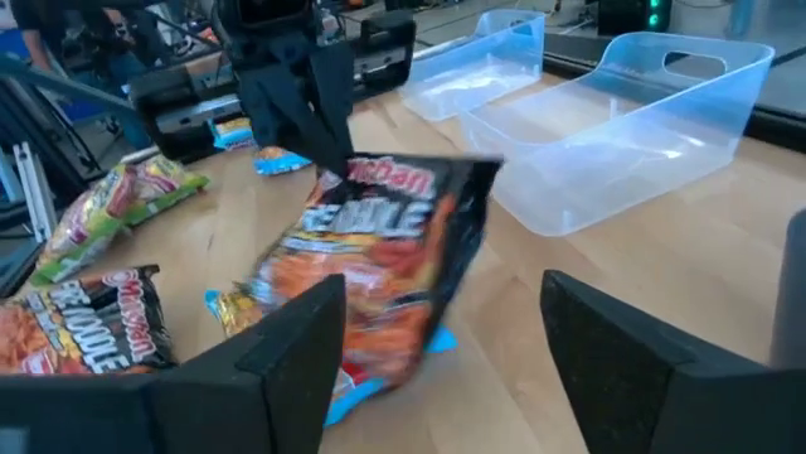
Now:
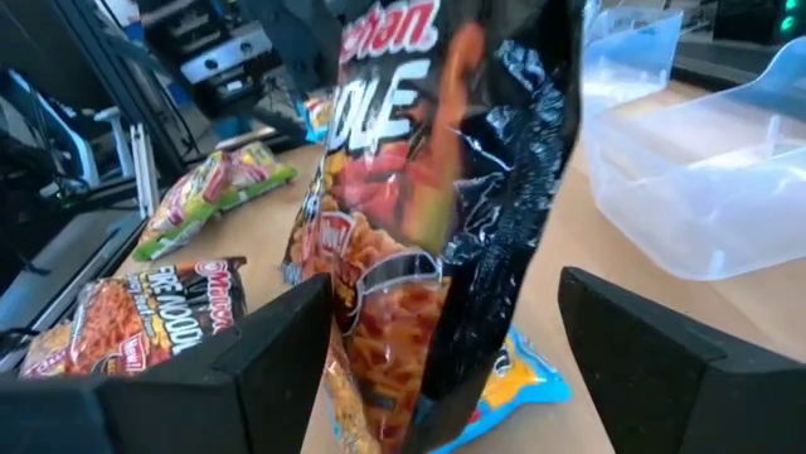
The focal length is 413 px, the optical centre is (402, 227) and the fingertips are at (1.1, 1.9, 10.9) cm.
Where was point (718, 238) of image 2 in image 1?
[567, 200]
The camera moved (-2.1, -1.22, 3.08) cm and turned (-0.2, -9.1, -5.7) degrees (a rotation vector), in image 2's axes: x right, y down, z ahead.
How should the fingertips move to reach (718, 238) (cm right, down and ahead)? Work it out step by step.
Same point in image 1: (567, 200)
Lens distortion: small
Without the rotation = (567, 200) rotated by (0.2, 9.1, 5.7) degrees = (651, 218)
Parallax in x = 651 - 718 = -67 px
Pixels from centre = 651 - 402 = 249 px
Depth = (focal length * move right - pixels from centre * move ahead) / parallax = (413 * (-2.1) - 249 * 3.08) / (-67) = (-867.3 - 766.92) / (-67) = -1634.22 / (-67) = 24.4 cm
Right of the camera ~ 18.9 cm
Down from the camera ~ 0.7 cm
From the fingertips = (right, down, depth) - fingertips = (18.9, 0.7, 24.4) - (1.1, 1.9, 10.9) = (17.8, -1.2, 13.5) cm
Is that point where the fingertips would close? no
